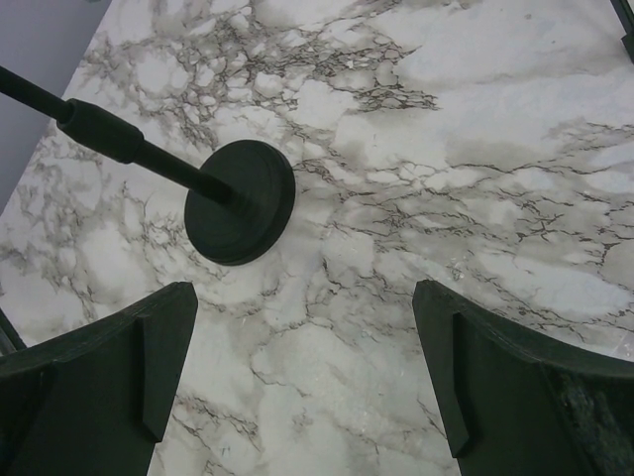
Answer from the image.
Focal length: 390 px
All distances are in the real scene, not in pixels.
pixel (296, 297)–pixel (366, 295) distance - 54 millimeters
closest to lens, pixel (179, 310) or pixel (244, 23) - Pixel (179, 310)
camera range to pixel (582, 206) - 214 millimeters
